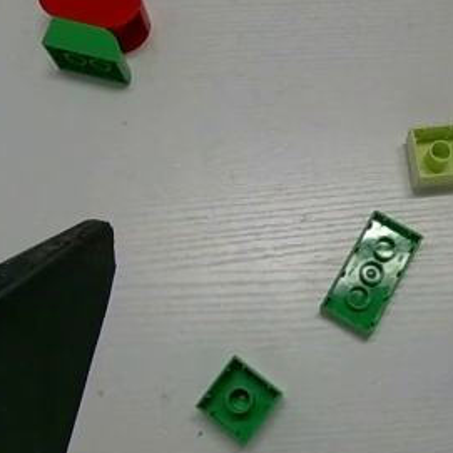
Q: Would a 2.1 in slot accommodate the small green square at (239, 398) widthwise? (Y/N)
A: Y
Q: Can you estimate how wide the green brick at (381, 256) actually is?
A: 1.2 in
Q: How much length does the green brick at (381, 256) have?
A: 2.6 in
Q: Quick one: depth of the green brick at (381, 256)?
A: 14.6 in
